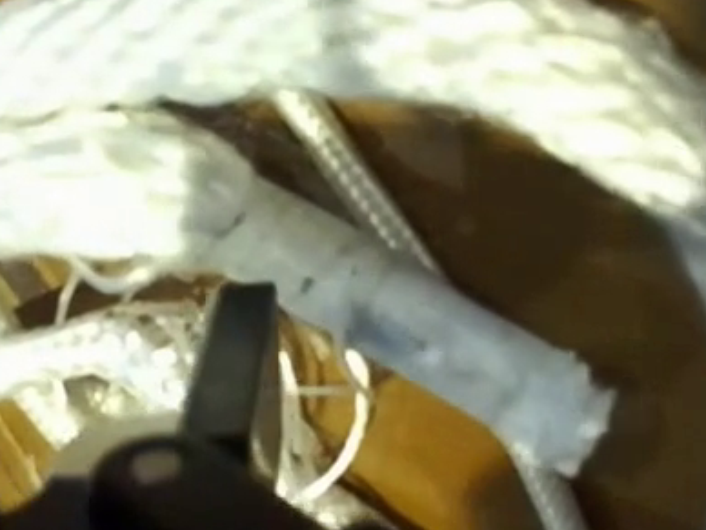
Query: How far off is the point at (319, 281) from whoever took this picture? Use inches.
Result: 7.1 in
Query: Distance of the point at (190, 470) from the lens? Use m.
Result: 0.117 m
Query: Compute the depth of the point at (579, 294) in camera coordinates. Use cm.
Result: 18.1 cm
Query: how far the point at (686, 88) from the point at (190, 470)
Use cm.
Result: 7.8 cm
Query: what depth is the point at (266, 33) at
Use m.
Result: 0.170 m
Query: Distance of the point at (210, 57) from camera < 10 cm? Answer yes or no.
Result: no
